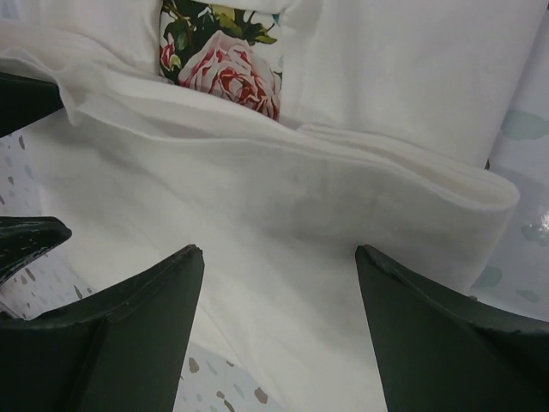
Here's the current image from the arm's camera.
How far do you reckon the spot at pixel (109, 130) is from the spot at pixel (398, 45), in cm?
17.0
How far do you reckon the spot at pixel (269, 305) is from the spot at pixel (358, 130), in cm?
11.4
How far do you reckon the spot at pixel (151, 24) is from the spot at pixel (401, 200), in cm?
14.9
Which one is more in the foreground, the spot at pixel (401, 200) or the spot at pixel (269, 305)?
spot at pixel (401, 200)
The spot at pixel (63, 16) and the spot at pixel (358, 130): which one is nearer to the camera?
spot at pixel (358, 130)
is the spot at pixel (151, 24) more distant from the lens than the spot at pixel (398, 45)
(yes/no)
Yes.
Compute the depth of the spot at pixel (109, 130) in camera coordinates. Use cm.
20.5
